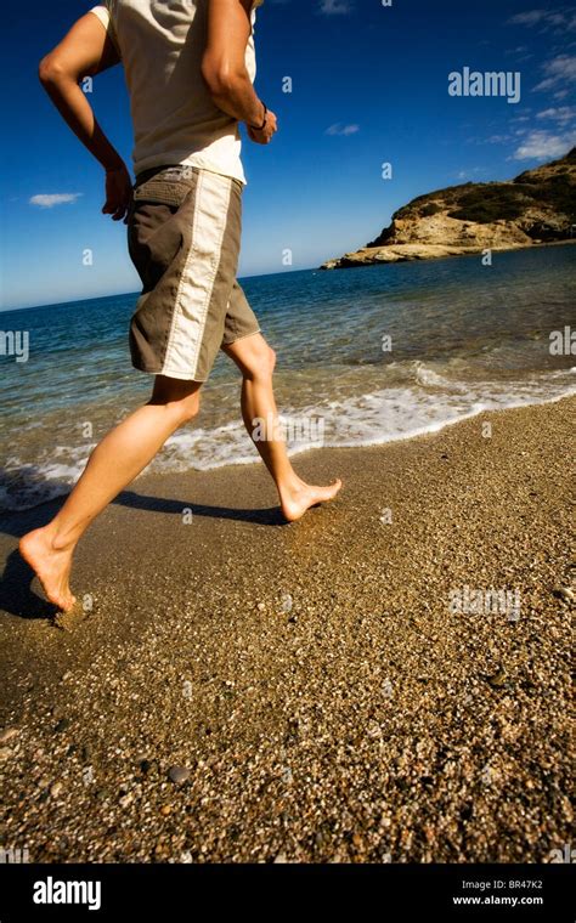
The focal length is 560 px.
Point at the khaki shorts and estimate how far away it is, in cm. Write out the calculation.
Position in the image: (186, 270)
Edges: (186, 168), (186, 379)
Size in pixels = 379 - 168 = 211 px
Real size ~ 50.0 cm
Distance = focal length * real size / size in pixels = 560 * 50.0 / 211 = 132.7 cm
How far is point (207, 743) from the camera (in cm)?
111.9
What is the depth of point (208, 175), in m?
1.315
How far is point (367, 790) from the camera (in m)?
0.982
